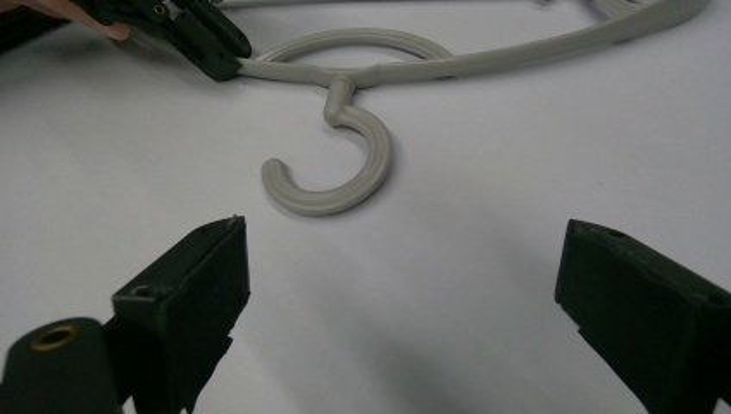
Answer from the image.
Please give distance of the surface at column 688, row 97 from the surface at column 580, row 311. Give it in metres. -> 0.159 meters
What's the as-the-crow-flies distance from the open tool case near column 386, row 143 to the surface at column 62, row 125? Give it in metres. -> No open tool case in view
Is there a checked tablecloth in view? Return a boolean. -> False
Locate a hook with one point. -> column 349, row 187
